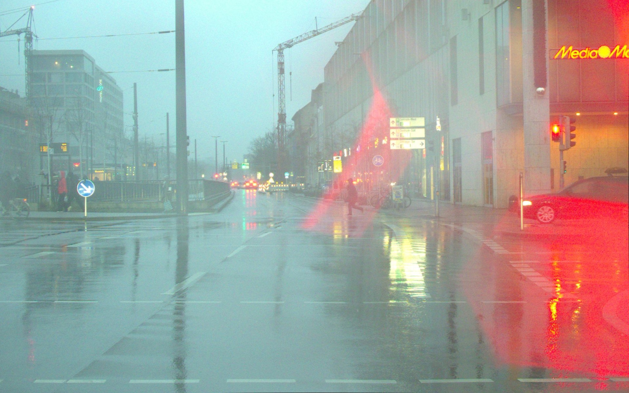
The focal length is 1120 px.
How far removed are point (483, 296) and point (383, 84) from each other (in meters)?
11.7

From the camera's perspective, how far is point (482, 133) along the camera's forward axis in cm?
5605

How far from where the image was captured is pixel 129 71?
45.9m

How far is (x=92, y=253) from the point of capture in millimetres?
39418

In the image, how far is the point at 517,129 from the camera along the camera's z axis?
5090 cm

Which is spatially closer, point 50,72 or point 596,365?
point 596,365

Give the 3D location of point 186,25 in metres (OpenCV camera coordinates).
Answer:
(-5.12, -6.74, 45.66)

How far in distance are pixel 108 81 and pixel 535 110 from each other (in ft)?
56.9

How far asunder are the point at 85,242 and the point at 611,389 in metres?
32.9

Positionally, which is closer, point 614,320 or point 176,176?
point 614,320

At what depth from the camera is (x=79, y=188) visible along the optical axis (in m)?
39.3

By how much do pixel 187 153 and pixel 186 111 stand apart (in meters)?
1.76

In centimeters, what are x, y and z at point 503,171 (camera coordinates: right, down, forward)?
(873, -94, 5139)

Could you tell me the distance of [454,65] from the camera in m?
56.2

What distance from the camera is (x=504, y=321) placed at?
184 feet

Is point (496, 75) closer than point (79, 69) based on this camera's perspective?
No

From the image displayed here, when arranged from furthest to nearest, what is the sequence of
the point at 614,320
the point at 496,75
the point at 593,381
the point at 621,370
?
the point at 496,75 → the point at 614,320 → the point at 621,370 → the point at 593,381

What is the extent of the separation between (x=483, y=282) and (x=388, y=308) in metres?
4.96

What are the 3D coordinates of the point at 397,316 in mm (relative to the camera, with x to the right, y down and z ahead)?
(4283, 6219, 56555)

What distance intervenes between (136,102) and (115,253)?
533cm

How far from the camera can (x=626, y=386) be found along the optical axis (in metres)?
8.15

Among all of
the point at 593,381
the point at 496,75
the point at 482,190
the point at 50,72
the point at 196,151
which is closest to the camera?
the point at 593,381

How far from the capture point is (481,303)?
184 ft
